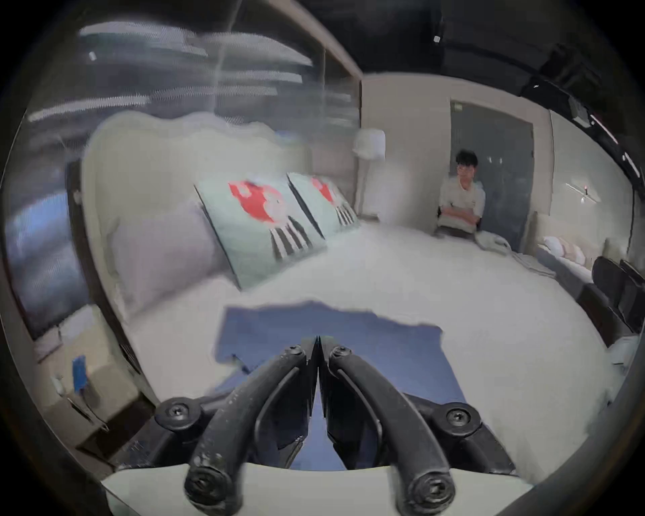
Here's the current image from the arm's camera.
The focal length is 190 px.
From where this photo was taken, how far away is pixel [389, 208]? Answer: 2.64 m
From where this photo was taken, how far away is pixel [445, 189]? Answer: 1.38 m
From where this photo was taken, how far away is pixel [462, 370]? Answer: 0.25 m
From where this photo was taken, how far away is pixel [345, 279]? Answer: 0.56 m
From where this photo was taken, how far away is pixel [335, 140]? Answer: 1.84 m
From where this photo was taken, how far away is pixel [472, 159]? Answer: 1.10 m
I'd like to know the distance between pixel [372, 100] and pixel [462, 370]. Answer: 3.30 m
